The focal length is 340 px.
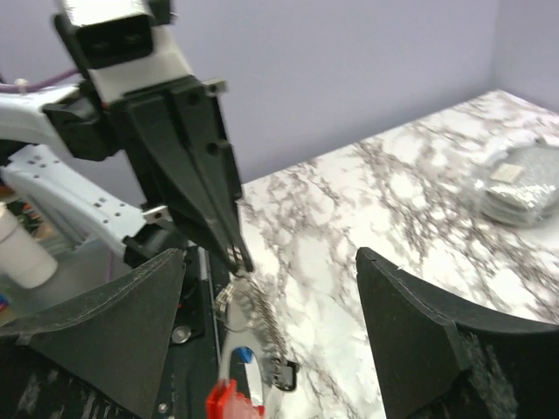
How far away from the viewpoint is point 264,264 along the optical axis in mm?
581

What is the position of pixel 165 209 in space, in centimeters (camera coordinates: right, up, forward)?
(-8.7, 0.1, 25.7)

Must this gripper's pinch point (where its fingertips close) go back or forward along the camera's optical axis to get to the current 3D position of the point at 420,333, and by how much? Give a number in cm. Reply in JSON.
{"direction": "back", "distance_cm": 6.8}

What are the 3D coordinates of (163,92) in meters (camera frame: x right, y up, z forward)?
(-0.073, 0.073, 0.211)

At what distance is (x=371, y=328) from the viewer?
12.4 centimetres

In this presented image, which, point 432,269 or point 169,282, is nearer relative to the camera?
point 169,282

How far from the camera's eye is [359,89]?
0.76 metres

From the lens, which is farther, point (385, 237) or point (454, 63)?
point (454, 63)

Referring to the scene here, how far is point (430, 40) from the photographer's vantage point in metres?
0.73

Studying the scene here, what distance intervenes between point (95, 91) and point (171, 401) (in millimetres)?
382

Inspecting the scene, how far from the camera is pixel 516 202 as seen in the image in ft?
1.55

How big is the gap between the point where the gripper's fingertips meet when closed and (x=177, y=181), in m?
0.09

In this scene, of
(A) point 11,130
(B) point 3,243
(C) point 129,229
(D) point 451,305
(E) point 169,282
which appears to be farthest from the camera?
(B) point 3,243

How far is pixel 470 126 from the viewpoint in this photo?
2.361 feet

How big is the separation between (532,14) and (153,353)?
87.8 centimetres

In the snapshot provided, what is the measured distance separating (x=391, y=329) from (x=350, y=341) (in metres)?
0.37

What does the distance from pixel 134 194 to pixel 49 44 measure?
1.060 ft

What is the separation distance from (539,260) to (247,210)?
19.29 inches

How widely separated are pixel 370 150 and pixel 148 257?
1.668 feet

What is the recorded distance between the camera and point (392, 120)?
820 millimetres

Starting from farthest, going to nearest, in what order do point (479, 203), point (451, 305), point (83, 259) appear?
point (83, 259) → point (479, 203) → point (451, 305)

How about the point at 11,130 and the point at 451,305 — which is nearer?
the point at 451,305

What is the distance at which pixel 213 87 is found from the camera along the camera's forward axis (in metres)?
0.23

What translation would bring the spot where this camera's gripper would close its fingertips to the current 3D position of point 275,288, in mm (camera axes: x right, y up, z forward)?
(-4, -101, 389)

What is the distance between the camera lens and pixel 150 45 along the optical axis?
19.8cm

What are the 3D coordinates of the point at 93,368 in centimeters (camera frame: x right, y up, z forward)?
(-4.4, -3.7, 7.9)

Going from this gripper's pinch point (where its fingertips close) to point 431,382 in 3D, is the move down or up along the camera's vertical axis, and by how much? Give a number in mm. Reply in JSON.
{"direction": "down", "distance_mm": 19}
